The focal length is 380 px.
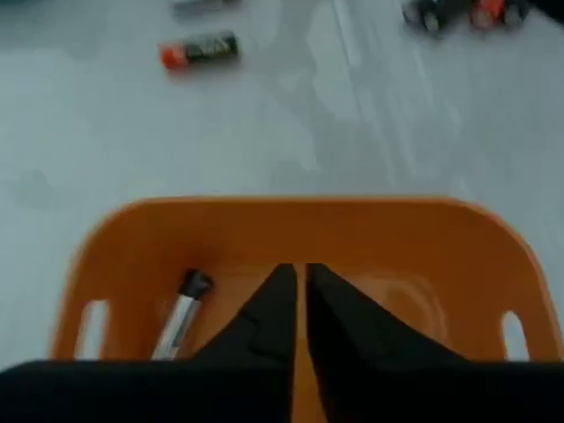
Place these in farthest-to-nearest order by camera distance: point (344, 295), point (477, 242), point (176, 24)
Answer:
point (176, 24), point (477, 242), point (344, 295)

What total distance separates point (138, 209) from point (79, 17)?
0.207 meters

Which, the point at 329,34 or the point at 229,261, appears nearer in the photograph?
the point at 229,261

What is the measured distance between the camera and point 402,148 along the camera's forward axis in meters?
0.203

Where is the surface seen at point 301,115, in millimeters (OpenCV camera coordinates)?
(11, -54, 216)

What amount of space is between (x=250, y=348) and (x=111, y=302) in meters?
0.102

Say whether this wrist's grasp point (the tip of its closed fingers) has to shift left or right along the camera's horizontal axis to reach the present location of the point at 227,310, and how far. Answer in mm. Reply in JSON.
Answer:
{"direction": "left", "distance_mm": 29}

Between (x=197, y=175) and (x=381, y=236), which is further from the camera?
(x=197, y=175)

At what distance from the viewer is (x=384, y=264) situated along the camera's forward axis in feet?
0.559

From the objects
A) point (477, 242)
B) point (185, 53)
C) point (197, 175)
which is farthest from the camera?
point (185, 53)

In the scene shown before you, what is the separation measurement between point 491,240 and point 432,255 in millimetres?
28

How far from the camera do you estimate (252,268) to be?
177mm

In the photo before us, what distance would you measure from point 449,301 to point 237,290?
0.299 feet

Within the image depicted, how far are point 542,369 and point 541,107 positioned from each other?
21.7 centimetres

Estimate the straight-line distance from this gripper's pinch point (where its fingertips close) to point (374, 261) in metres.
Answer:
0.069

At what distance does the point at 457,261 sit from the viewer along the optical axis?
0.151 m

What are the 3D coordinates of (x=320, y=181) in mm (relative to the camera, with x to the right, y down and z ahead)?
(19, -15, 199)

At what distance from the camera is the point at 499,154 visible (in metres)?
0.198

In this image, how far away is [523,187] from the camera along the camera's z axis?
19.1cm

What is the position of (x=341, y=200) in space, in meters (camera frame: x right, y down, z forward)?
(0.020, -0.004, 0.131)

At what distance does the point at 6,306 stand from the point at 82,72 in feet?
0.494

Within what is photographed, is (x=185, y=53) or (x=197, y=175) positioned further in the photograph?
(x=185, y=53)

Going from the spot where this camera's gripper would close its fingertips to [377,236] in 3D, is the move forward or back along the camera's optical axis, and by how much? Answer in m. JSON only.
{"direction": "forward", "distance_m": 0.041}

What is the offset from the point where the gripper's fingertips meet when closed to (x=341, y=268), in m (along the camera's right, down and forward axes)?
(0.022, 0.006, 0.064)

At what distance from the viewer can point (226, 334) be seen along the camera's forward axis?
65 millimetres

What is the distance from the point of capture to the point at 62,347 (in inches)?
4.69

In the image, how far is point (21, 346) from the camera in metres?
0.174
